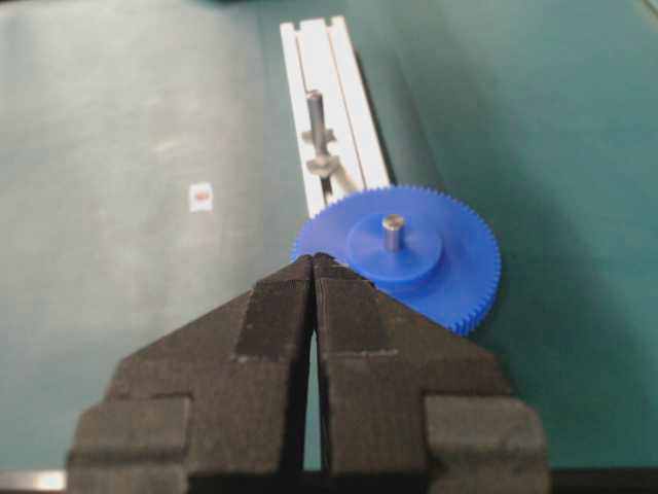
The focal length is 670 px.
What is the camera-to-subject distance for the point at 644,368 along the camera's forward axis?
1.244ft

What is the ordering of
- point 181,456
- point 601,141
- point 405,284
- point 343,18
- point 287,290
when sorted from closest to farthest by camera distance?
point 181,456, point 287,290, point 405,284, point 601,141, point 343,18

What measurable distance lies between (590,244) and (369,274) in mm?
173

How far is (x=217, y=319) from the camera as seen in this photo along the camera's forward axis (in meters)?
0.11

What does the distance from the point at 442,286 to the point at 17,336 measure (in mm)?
273

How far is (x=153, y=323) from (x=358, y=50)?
34.1cm

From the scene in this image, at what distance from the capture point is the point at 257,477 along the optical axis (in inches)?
3.07

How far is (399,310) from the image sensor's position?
11.6cm

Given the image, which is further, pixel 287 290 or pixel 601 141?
pixel 601 141

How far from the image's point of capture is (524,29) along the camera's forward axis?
63.2 centimetres

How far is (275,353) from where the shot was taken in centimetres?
9.7

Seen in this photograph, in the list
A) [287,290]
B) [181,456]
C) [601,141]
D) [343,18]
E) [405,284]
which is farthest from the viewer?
[343,18]

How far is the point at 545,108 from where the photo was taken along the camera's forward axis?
1.797 feet

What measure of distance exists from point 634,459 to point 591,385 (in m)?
0.05

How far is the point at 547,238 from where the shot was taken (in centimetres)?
45.2

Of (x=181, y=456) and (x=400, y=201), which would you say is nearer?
(x=181, y=456)

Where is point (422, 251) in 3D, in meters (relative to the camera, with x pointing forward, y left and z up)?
(0.375, -0.055, 0.003)

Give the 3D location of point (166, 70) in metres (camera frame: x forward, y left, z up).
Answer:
(0.632, 0.150, 0.176)

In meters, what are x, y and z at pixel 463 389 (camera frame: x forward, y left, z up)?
(0.083, -0.017, -0.016)

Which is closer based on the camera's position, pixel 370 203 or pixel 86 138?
pixel 370 203

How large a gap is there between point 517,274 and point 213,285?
0.20 metres

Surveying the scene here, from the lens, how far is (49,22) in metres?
0.72

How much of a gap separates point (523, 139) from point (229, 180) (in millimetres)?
232
